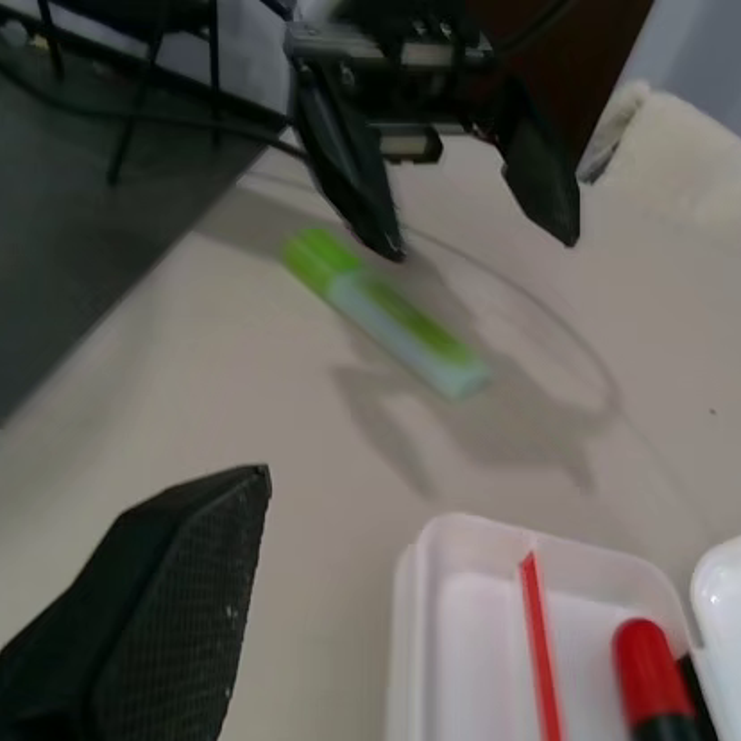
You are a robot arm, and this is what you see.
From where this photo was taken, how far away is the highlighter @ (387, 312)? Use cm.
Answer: 30.9 centimetres
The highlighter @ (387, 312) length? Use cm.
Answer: 11.0 centimetres
